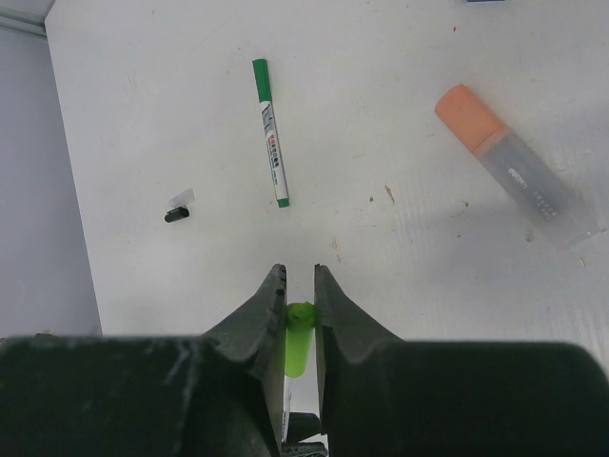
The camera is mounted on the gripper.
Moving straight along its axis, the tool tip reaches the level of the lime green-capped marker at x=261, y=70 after 24.9 cm.
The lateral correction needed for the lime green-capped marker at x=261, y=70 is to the left.
